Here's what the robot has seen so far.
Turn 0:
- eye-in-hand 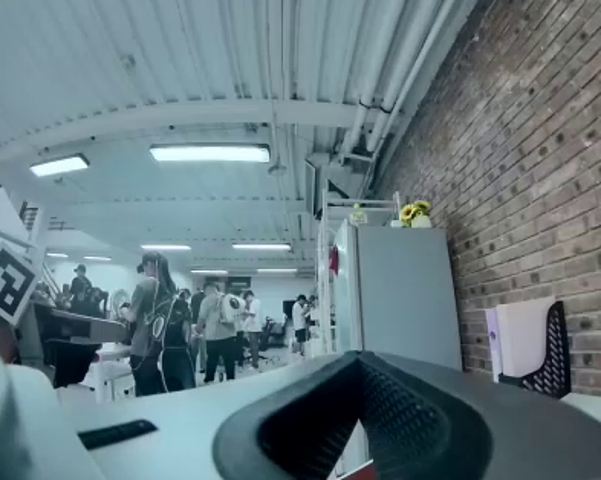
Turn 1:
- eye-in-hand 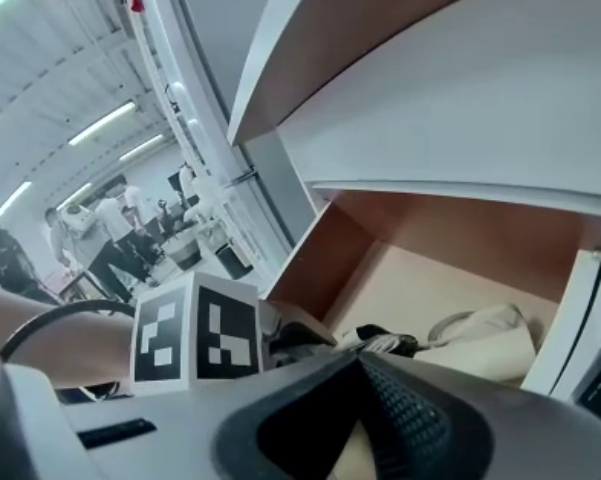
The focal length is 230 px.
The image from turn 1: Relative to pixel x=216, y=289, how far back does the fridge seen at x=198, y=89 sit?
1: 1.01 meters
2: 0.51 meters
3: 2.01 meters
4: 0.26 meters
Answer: 4
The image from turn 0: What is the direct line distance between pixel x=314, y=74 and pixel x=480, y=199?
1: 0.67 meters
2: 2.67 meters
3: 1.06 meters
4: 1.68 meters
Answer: 4
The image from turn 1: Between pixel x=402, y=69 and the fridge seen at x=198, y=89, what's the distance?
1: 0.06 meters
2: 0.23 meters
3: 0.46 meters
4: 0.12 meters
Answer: 3
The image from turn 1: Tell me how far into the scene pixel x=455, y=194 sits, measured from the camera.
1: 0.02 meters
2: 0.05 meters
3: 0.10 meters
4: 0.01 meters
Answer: 3
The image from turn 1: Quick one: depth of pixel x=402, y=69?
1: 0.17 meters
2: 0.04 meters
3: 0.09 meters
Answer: 3
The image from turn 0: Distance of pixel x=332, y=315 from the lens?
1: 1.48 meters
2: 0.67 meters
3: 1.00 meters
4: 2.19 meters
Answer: 1
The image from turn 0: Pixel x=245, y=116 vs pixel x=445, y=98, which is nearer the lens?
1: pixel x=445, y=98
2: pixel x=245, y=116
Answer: 1
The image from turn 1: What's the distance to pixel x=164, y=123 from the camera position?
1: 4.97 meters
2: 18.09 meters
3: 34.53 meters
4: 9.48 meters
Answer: 1
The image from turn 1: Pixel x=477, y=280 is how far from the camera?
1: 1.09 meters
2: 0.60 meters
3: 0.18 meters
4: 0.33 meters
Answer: 3
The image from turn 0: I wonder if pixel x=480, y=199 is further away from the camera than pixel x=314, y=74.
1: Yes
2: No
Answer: 2
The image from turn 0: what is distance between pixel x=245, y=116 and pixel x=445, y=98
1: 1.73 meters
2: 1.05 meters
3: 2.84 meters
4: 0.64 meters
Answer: 1
